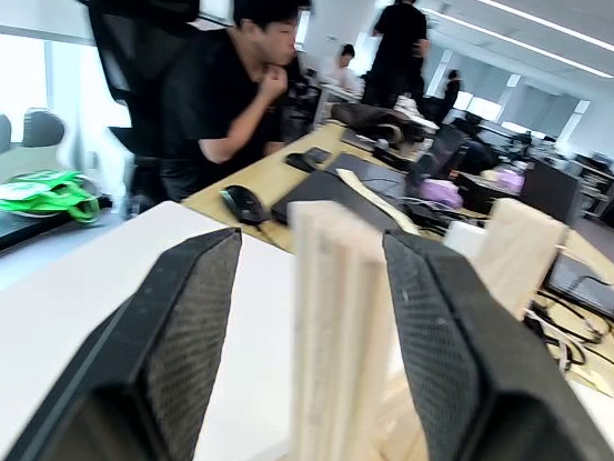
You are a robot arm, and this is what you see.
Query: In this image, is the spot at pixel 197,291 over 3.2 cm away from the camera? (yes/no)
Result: Yes.
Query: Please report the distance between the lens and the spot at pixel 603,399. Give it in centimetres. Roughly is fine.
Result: I'd estimate 46 cm.
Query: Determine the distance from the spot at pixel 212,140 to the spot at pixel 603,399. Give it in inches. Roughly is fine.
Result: I get 41 in.
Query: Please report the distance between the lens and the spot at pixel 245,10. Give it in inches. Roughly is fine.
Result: Depth: 38 in.
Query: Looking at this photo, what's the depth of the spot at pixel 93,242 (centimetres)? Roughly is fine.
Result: I'd estimate 42 cm.
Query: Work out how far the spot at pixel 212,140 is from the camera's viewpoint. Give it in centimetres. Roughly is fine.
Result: Depth: 105 cm.
